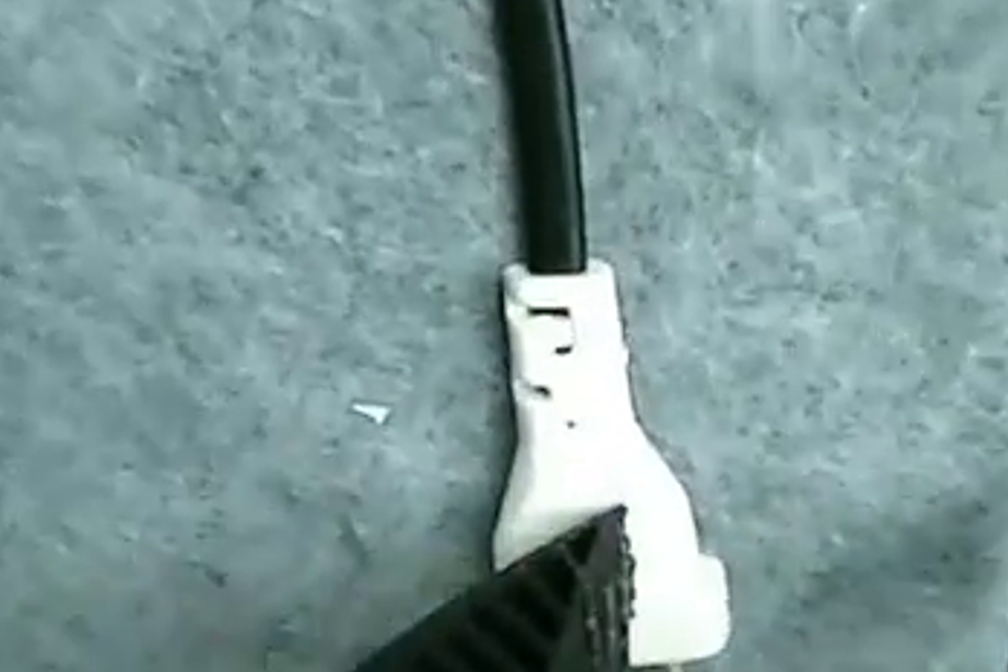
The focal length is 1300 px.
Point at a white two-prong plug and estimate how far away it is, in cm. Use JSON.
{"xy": [586, 462], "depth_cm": 12.5}
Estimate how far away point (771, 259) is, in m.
0.115
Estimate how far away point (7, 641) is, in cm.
14.1
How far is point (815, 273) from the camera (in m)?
0.116
